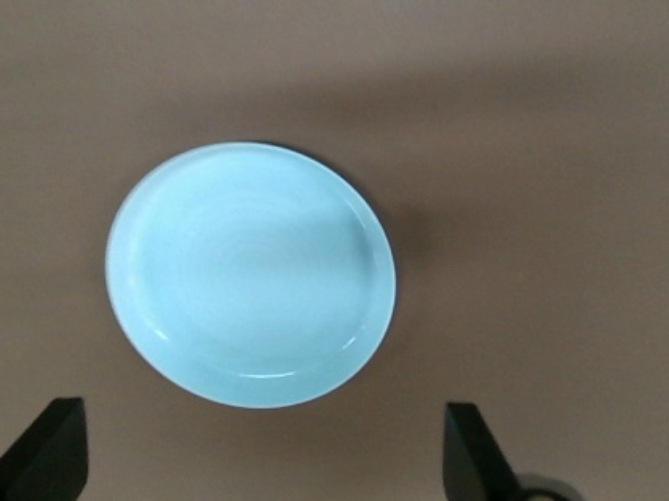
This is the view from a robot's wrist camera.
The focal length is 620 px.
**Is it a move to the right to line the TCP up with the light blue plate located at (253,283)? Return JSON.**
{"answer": false}

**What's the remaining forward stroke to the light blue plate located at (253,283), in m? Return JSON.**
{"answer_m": 0.244}

